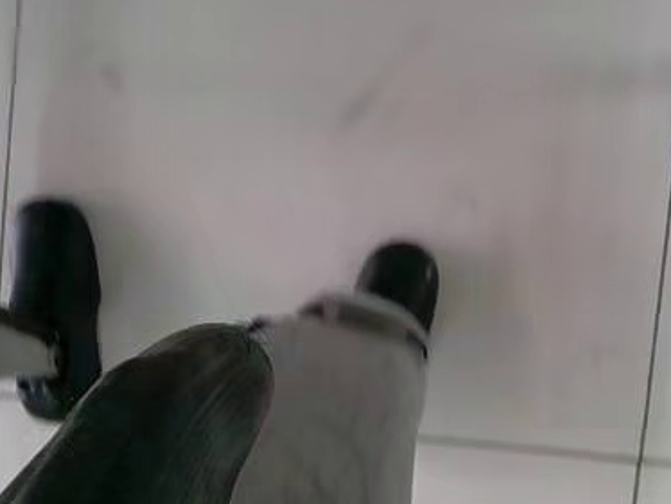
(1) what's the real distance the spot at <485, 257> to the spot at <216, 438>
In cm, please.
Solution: ~51 cm
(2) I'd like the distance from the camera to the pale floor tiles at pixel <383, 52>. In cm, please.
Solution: ~59 cm
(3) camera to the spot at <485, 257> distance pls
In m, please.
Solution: ~0.58 m
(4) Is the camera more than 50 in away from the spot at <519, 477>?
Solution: No
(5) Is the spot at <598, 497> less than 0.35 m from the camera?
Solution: No
